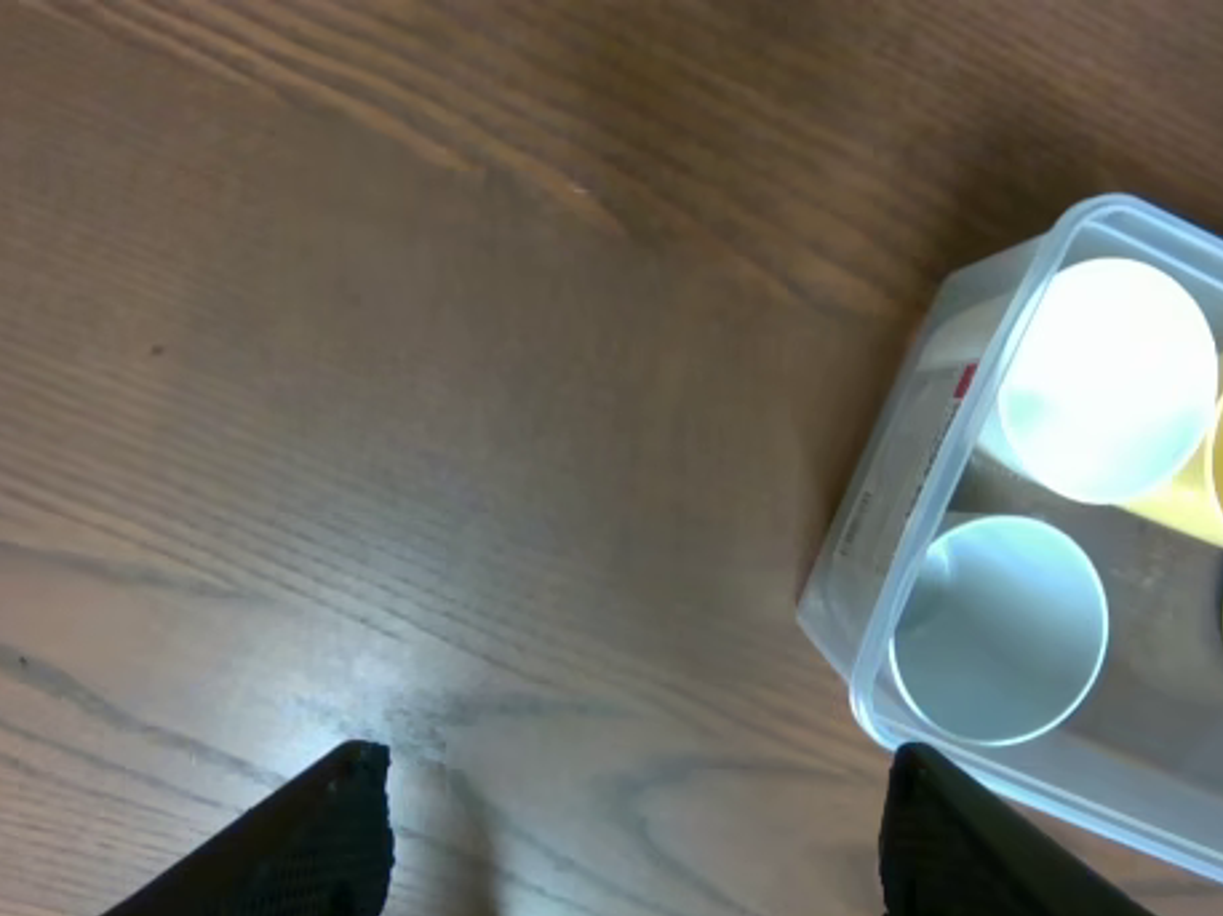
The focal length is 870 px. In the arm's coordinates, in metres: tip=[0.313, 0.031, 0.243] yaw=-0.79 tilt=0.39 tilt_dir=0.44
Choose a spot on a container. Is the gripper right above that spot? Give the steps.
Container: pixel (1178, 770)
Where the gripper would land: (531, 510)
Gap right in the picture ~ 0.297 m
Gap up in the picture ~ -0.121 m
Picture right, in the arm's axes = (cos(yaw), sin(yaw)) = (cos(-0.79), sin(-0.79)) = (0.704, -0.710)
Picture up, in the arm's axes = (-sin(yaw), cos(yaw)) = (0.710, 0.704)
Move = gap right * picture right + gap up * picture up = 0.297 * (0.704, -0.710) + (-0.121) * (0.710, 0.704) = (0.123, -0.296) m
Target = tip + move = (0.313, 0.031) + (0.123, -0.296) = (0.436, -0.265) m
Length of the move = sqrt(0.123**2 + (-0.296)**2) = 0.321 m
Lined up (within 0.02 m)? 0.321 >= 0.02, so no
